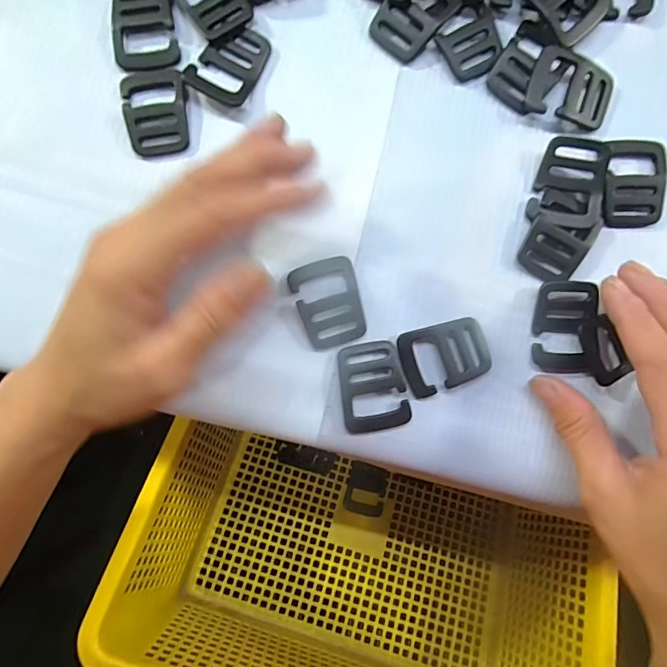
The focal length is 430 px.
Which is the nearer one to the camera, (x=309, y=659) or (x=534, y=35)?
(x=534, y=35)

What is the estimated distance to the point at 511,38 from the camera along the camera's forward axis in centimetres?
21.5

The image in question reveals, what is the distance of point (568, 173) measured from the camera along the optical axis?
0.703 ft

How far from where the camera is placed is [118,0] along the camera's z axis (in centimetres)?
21.6

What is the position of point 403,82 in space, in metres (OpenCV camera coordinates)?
(0.036, -0.130, 0.220)

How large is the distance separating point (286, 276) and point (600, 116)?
0.588 feet

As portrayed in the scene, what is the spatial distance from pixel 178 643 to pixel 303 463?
0.500ft

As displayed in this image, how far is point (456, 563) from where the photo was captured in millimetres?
357

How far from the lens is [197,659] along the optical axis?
0.261m

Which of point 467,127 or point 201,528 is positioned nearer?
point 467,127

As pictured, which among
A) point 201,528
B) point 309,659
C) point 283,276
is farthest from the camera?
point 201,528

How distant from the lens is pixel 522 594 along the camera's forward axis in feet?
1.079

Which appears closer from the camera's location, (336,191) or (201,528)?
(336,191)

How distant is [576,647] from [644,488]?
0.574 feet

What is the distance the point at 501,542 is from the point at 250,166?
366 mm

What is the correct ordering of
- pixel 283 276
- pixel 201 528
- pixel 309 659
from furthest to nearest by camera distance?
pixel 201 528
pixel 309 659
pixel 283 276

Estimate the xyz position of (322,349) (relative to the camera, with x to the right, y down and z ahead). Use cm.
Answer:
(-0.6, 0.8, 21.7)

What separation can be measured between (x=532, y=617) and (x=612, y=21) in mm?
379

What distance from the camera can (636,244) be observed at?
21.6 cm

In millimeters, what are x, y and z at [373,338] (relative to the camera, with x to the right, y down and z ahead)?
(20, 3, 215)

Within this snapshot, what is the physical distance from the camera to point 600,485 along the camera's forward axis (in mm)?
182

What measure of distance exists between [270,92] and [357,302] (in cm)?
11.7

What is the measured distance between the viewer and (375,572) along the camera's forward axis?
0.349m
